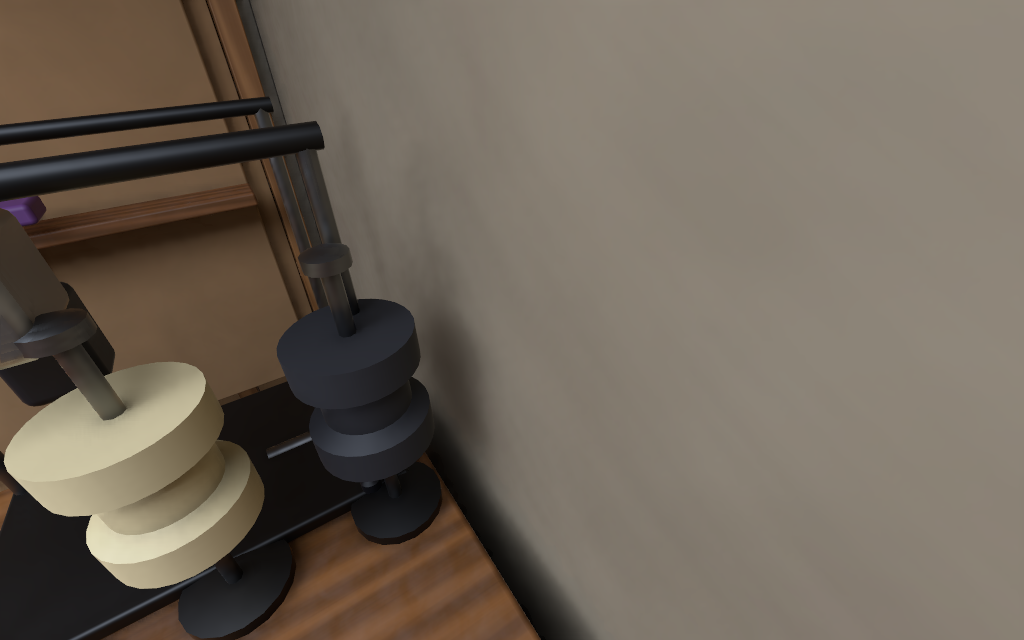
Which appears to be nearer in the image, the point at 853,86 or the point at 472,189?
the point at 853,86

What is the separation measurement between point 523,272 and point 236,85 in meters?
1.427

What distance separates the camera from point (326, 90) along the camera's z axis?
94.7cm

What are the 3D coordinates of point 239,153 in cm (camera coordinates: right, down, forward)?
(-29.4, -17.9, 48.4)

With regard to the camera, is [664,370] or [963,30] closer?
[963,30]

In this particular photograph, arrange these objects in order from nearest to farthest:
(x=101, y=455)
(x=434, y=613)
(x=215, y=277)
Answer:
(x=101, y=455) → (x=434, y=613) → (x=215, y=277)

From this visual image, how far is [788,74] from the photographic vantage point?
21.3cm

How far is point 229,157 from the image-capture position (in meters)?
0.481

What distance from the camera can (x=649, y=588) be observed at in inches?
19.28

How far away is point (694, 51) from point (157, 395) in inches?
24.56

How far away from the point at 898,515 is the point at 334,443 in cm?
60.1

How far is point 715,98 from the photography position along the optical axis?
247 millimetres

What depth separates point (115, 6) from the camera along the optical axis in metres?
1.151

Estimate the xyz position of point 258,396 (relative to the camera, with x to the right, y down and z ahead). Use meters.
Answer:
(-0.583, 0.176, 1.033)

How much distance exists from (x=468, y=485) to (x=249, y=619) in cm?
49.0

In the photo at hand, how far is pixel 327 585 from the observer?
702 mm

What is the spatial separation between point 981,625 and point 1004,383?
13.4 centimetres

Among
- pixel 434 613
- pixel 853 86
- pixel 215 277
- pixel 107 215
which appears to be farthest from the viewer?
pixel 215 277

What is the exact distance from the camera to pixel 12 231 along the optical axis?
1.460 ft

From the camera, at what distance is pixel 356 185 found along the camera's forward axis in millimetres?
1001

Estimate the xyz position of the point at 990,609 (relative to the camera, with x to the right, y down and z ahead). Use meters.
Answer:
(0.231, 0.140, 0.216)

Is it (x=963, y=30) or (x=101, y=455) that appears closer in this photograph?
(x=963, y=30)

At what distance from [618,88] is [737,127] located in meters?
0.093
